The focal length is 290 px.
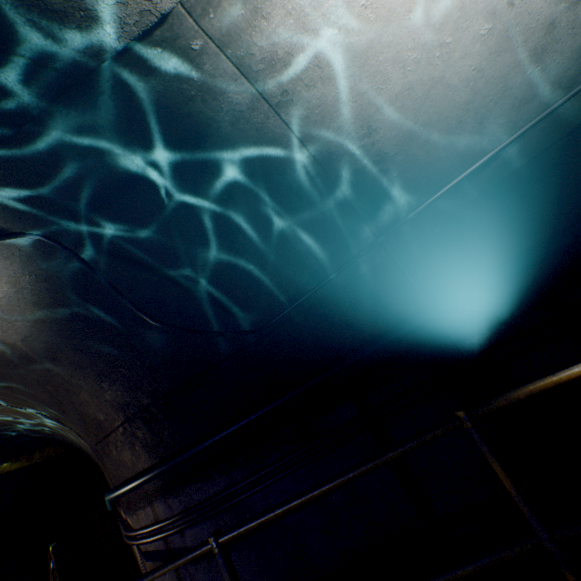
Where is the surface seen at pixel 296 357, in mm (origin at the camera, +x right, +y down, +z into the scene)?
(58, 656, 2855)

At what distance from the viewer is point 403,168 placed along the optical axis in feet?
7.98

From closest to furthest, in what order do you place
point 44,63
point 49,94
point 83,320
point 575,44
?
point 44,63, point 49,94, point 575,44, point 83,320

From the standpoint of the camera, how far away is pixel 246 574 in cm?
266

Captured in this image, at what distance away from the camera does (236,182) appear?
2463mm

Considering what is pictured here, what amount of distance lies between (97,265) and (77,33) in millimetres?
1665

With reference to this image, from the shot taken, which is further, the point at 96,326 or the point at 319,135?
the point at 96,326

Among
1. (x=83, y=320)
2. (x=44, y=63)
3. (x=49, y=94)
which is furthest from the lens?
(x=83, y=320)

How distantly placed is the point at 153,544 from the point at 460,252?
4.35 meters

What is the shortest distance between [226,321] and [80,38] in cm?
220

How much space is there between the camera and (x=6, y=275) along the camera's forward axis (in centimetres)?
243

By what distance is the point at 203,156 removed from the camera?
2.30 metres

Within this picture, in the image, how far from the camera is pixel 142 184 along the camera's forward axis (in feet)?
7.57

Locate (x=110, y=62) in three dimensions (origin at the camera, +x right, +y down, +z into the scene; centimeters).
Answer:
(-108, -137, 174)

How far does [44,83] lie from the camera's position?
5.24 feet

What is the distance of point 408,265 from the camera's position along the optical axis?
8.68ft

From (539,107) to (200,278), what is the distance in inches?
119

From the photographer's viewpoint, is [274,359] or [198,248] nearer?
[198,248]

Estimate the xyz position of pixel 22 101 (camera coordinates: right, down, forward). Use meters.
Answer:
(-1.49, -1.05, 1.62)

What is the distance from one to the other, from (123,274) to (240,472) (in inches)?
85.4

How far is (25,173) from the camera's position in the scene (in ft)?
6.57

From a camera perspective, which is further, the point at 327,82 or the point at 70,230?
the point at 70,230

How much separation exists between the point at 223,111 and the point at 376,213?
58.7 inches
